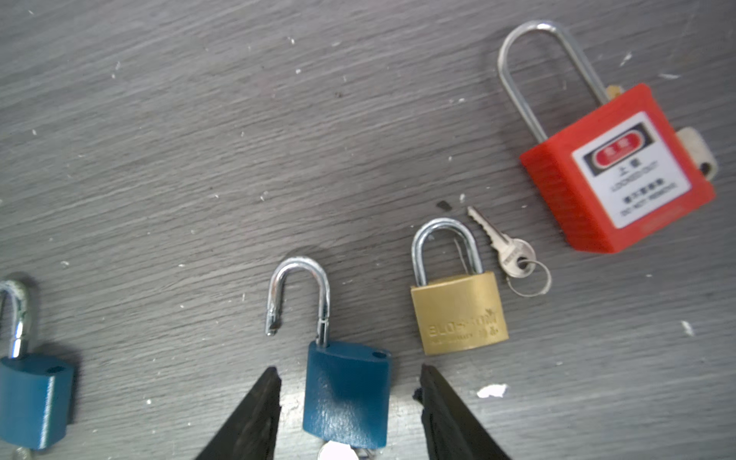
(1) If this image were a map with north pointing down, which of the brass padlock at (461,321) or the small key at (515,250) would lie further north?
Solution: the brass padlock
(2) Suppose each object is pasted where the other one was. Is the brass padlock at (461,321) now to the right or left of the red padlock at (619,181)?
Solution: right
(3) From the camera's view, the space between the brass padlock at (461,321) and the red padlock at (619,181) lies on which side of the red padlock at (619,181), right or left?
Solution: left
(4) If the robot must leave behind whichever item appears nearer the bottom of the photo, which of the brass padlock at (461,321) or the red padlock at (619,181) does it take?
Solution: the red padlock
